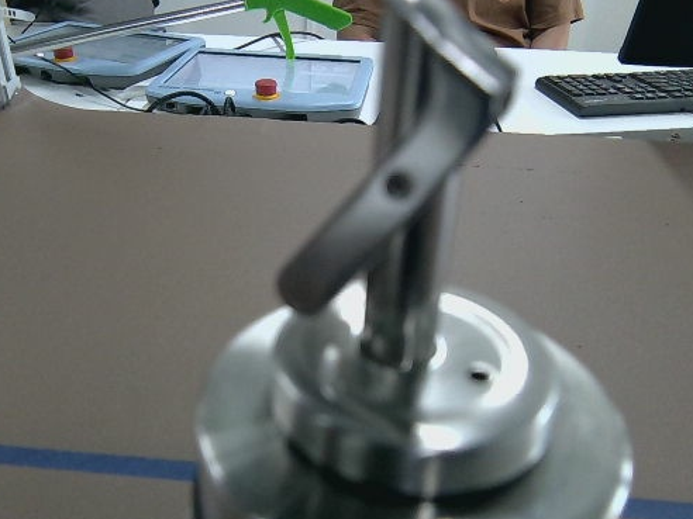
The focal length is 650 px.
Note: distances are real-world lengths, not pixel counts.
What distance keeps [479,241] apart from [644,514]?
21.1 cm

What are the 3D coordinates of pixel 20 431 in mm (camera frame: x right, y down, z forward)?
(-144, 76, 281)

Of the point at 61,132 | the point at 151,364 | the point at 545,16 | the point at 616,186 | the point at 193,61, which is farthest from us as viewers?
the point at 545,16

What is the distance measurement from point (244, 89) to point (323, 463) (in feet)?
2.698

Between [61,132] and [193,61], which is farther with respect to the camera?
[193,61]

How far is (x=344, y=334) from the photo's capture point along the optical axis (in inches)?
6.03

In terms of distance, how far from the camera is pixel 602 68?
3.729ft

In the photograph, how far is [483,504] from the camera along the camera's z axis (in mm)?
131

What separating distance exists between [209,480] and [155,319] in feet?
0.744

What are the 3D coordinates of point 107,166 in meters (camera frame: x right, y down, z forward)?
(-0.189, -0.074, 0.509)

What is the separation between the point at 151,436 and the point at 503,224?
0.926 feet

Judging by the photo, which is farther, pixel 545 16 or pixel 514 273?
pixel 545 16

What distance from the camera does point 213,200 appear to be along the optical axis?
470 millimetres

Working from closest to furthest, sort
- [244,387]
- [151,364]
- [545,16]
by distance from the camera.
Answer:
[244,387], [151,364], [545,16]

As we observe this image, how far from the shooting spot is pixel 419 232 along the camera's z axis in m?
0.131

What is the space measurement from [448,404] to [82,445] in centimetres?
20.3

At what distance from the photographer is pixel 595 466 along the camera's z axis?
0.142m

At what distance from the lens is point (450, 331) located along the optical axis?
15.4 centimetres

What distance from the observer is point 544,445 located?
0.139 meters

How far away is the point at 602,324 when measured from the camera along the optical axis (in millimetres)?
370

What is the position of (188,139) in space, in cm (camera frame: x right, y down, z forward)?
(-13.7, -10.4, 56.2)

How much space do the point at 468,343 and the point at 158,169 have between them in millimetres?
409
